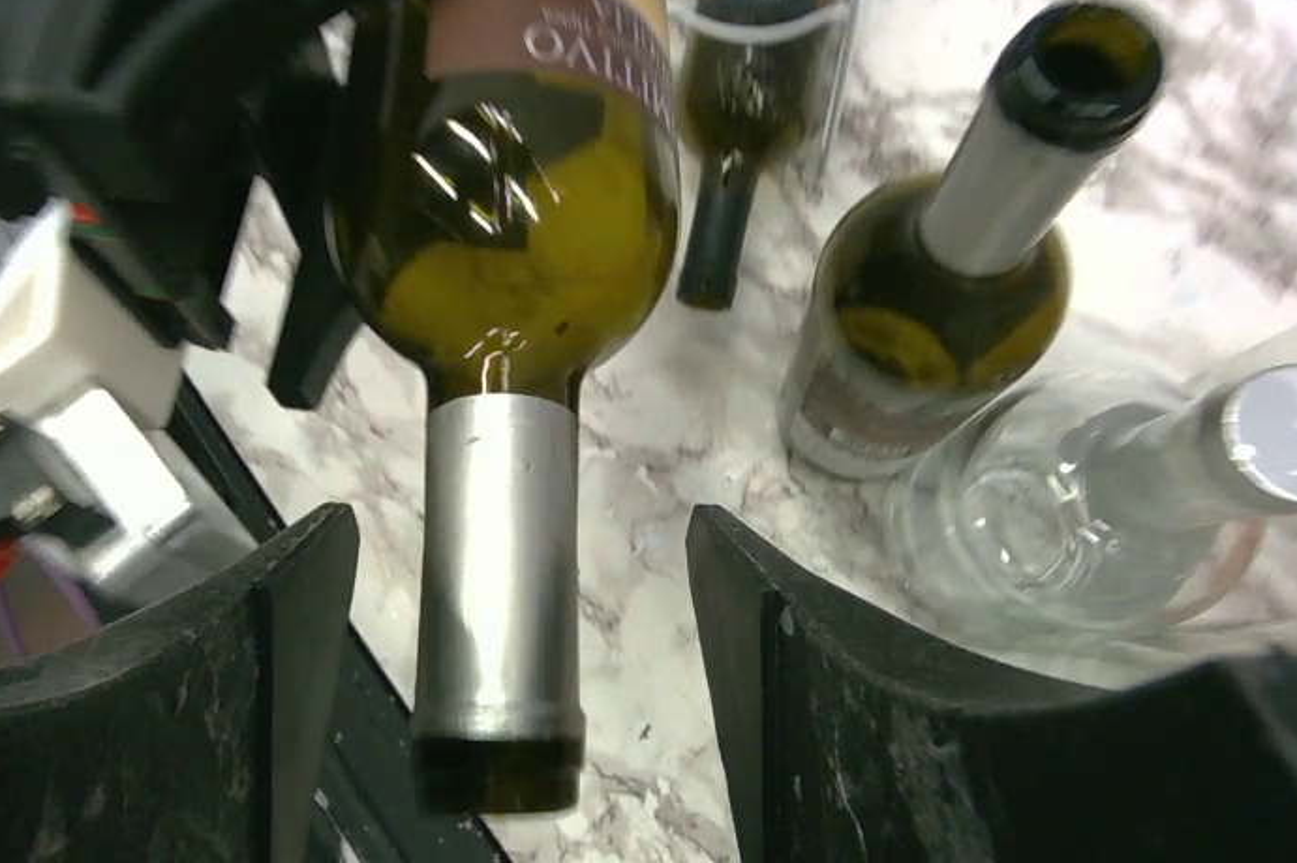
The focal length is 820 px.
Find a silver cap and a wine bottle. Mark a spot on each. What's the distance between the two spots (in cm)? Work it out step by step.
Silver cap: pixel (1271, 441), depth ≈ 17.9 cm
Wine bottle: pixel (751, 104), depth ≈ 40.6 cm
Difference in the image plane ≈ 17.3 cm
Depth difference = 40.6 - 17.9 = 22.7 cm
Straight-line distance = sqrt(difference in the image plane^2 + depth difference^2) = sqrt(17.3^2 + 22.7^2) = 28.5 cm
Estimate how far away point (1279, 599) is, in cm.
37.1
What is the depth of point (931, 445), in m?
0.319
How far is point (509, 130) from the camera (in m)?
0.142
